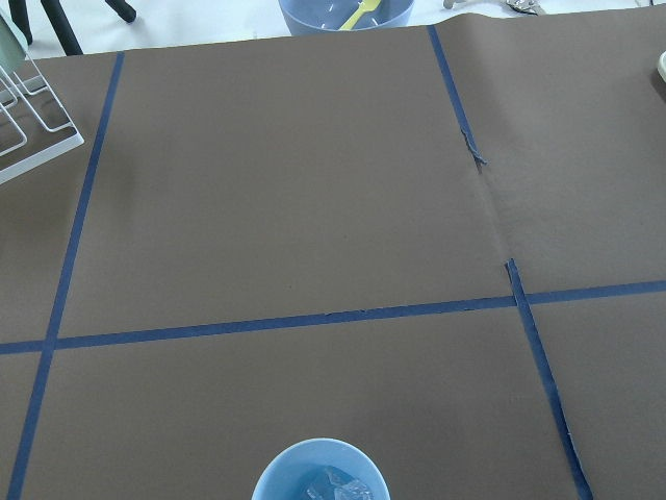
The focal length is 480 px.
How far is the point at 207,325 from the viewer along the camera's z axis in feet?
1.352

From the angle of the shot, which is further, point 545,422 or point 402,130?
point 402,130

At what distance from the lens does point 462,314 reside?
1.341 feet

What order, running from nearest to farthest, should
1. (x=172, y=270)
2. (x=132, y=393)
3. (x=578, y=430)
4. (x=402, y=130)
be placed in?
1. (x=578, y=430)
2. (x=132, y=393)
3. (x=172, y=270)
4. (x=402, y=130)

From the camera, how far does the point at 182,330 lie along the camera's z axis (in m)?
0.410

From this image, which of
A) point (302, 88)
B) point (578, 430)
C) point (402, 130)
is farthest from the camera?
point (302, 88)

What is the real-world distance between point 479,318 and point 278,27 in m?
0.624

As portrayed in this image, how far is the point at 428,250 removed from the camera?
44.3 centimetres

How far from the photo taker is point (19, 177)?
20.06 inches

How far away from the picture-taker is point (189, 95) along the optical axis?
56.8 centimetres

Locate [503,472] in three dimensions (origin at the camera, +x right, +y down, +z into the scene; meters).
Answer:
(0.120, 0.156, 0.343)

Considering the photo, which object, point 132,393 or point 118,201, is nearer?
point 132,393

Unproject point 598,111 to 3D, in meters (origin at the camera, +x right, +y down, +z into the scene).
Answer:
(0.291, -0.155, 0.530)

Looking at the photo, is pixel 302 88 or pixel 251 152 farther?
pixel 302 88

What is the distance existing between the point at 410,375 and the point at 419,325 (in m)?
0.044

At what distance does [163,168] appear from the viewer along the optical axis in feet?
1.670

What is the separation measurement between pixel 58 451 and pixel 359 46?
53.1 cm

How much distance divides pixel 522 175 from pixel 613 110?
0.148 m

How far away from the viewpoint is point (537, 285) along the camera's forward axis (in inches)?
16.55

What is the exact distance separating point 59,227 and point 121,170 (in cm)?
8.5

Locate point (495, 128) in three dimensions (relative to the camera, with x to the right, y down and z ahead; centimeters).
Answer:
(17.5, -13.4, 52.3)

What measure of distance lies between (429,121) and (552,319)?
0.250m

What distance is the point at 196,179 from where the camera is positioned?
0.499m
